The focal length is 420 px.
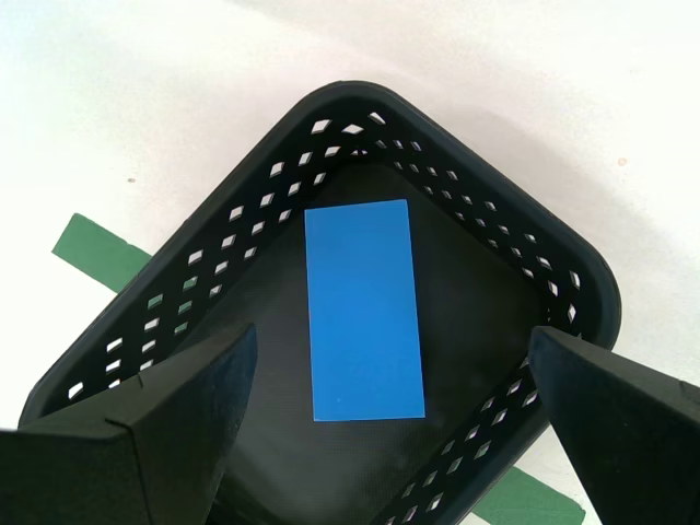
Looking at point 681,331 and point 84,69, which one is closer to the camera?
point 681,331

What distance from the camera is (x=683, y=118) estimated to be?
0.595 feet

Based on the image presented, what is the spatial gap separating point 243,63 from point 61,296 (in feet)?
0.506

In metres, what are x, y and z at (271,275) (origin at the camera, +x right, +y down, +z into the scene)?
(-0.040, 0.005, 0.201)

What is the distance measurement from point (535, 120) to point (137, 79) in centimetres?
20.9

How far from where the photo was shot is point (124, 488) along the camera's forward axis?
5.6 centimetres

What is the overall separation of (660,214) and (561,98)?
0.216 feet

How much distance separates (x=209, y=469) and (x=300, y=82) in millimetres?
188

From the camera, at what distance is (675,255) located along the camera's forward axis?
0.173 m

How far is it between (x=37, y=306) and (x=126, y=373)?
0.085 metres

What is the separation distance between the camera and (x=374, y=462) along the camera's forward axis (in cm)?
18.2

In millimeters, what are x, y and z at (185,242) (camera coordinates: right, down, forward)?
(-62, -8, 152)

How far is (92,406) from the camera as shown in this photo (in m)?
0.062

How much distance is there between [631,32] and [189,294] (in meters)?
0.228

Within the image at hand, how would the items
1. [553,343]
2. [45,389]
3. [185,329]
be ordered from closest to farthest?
[553,343]
[45,389]
[185,329]

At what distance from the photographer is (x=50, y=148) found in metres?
0.233

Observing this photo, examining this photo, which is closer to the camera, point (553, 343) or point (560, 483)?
point (553, 343)

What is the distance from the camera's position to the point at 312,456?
18.6cm

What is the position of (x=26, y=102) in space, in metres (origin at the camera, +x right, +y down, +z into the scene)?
(-0.189, -0.093, 0.240)

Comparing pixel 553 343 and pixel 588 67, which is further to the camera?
pixel 588 67

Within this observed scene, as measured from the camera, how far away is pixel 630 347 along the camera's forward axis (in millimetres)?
171

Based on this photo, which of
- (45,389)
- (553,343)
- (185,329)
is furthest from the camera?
(185,329)

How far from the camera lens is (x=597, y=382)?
0.261 feet
